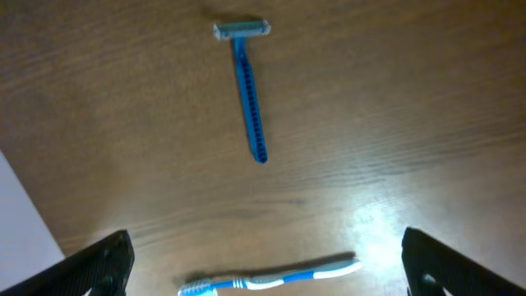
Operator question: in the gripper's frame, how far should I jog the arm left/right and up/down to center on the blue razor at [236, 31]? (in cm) left: 1.9 centimetres, up: 6.7 centimetres
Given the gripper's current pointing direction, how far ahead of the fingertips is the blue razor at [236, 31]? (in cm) around 14.8 centimetres
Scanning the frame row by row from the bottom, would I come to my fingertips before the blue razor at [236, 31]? yes
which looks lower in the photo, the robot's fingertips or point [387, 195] the robot's fingertips
